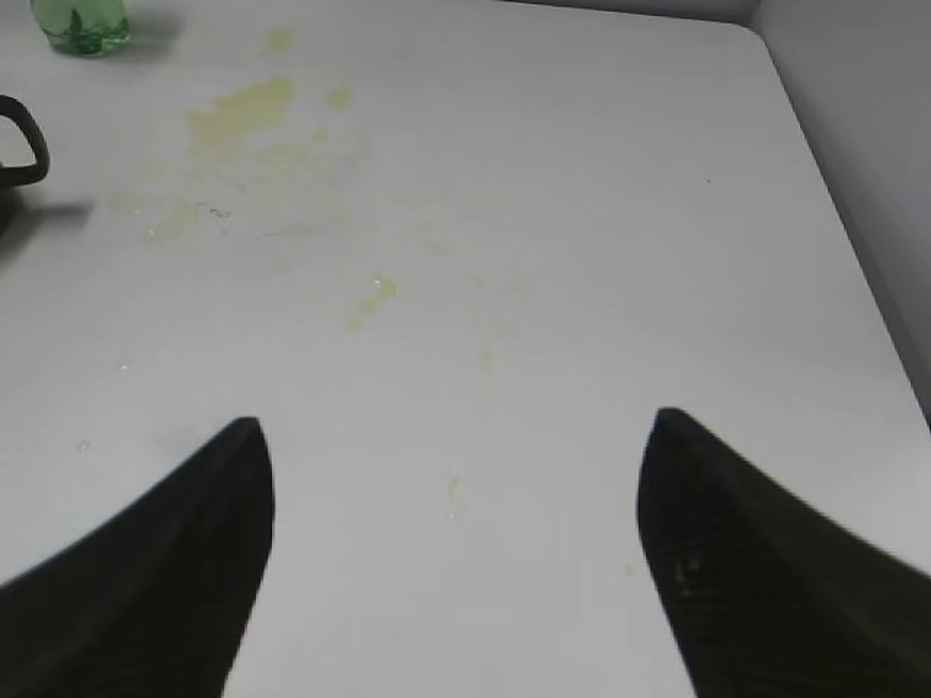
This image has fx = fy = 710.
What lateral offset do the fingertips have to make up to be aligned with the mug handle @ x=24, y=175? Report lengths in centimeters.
23.4 cm left
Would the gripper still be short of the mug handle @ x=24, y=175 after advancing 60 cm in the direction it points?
no
